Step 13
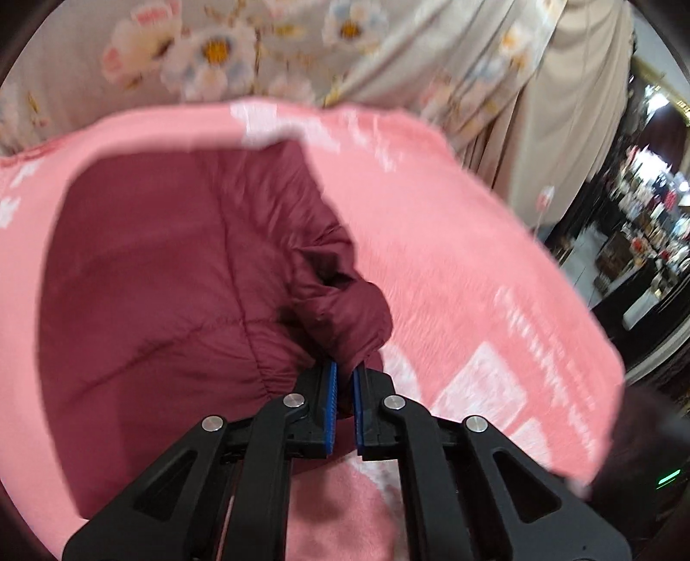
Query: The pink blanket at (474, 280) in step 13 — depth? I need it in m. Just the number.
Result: 0.326
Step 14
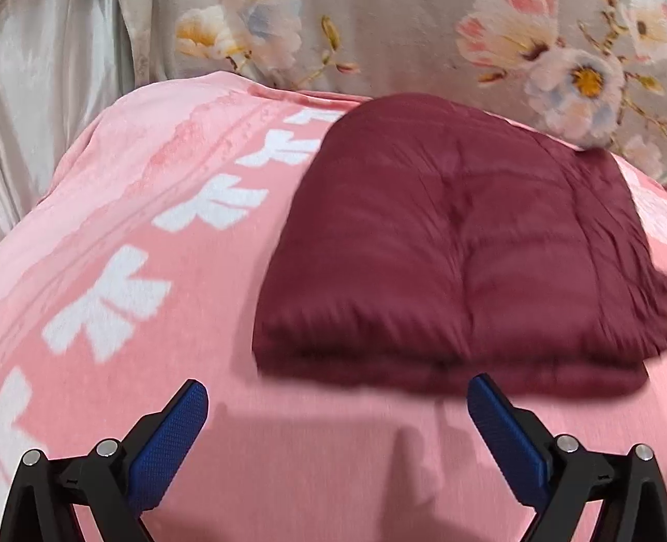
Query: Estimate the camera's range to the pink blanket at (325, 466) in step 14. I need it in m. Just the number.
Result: 0.124
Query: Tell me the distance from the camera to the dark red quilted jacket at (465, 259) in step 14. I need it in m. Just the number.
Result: 0.134
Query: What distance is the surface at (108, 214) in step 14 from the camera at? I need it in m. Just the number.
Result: 0.314
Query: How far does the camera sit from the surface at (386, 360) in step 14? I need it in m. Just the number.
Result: 0.140
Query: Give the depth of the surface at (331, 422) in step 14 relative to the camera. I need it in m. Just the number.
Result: 0.140
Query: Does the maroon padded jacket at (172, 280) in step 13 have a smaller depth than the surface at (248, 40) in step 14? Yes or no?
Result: Yes.
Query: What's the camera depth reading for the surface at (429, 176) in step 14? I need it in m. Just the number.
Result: 0.175
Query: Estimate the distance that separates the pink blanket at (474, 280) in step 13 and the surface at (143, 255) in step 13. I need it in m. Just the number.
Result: 0.367
